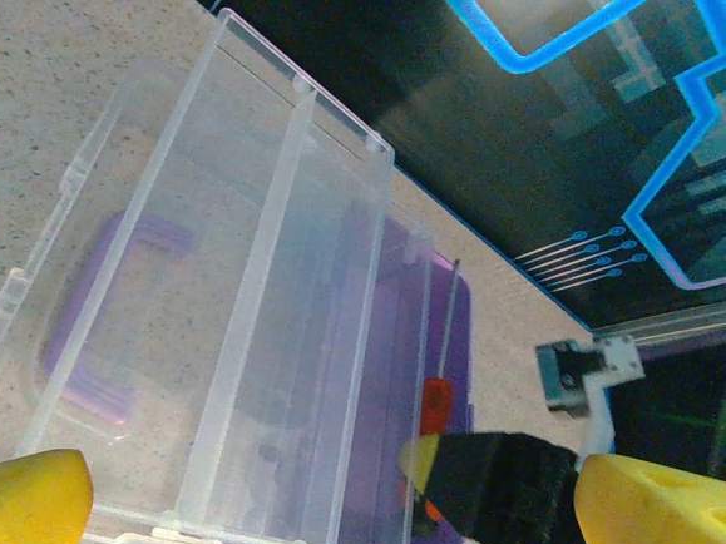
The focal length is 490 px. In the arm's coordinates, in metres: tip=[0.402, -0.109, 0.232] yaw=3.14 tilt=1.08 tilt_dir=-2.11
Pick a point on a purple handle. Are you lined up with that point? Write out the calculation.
Purple handle: pixel (113, 331)
Where the gripper would land if lowered vertically: (35, 487)
Gap right in the picture ≈ 0.024 m
Gap up in the picture ≈ 0.088 m
Picture right, in the arm's axes = (cos(yaw), sin(yaw)) = (cos(3.14), sin(3.14)) = (-1.000, 0.002)
Picture up, in the arm's axes = (-sin(yaw), cos(yaw)) = (-0.002, -1.000)
Move = gap right · picture right + gap up · picture up = 0.024 · (-1.000, 0.002) + 0.088 · (-0.002, -1.000) = (-0.024, -0.088) m
Goal = tip + move = (0.402, -0.109) + (-0.024, -0.088) = (0.378, -0.197) m
Length of the move = √((-0.024)² + (-0.088)²) = 0.091 m
Lined up (within 0.02 m)? 0.091 ≥ 0.02, so no
